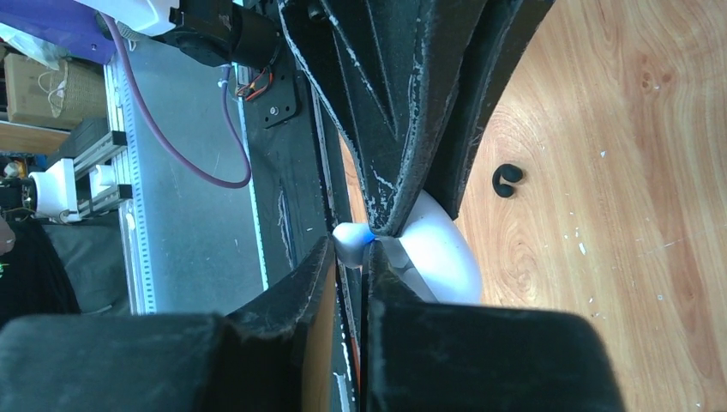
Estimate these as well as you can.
The estimated distance from the small white earbud seen at (x=350, y=241) to the white rounded charging case seen at (x=447, y=258) is 39 millimetres.
Relative to the camera, the white rounded charging case seen at (x=447, y=258) sits at a depth of 113 millimetres.
Of the small white earbud seen at (x=350, y=241) and pixel (x=574, y=167), the more distant from the viewpoint is pixel (x=574, y=167).
A straight line from pixel (x=391, y=282) to pixel (x=467, y=321) would be 64 millimetres long.
Between pixel (x=194, y=187) and pixel (x=279, y=233), the distance is 218 millimetres.
The depth of pixel (x=194, y=187) is 595 millimetres.
The range offset of pixel (x=279, y=233) beyond pixel (x=415, y=254) is 354 millimetres.
